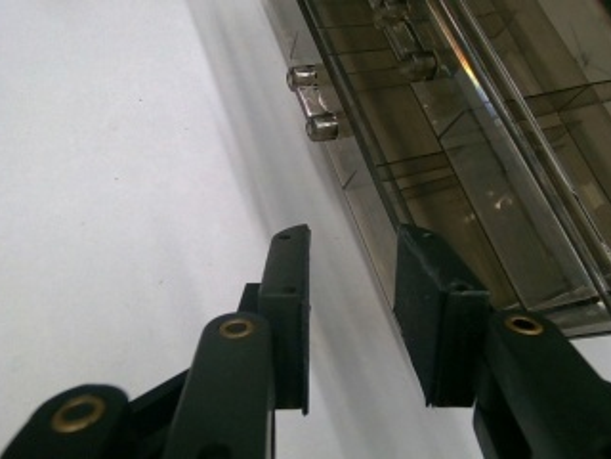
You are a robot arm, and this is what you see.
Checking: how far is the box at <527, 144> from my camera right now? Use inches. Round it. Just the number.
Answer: 5
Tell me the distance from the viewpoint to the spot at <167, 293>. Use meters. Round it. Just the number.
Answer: 0.18
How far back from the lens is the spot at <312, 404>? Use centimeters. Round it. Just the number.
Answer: 18
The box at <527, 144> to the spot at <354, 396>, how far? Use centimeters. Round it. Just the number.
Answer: 13
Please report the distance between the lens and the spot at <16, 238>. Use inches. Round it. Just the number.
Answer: 7
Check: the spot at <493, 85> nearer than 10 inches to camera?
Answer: yep
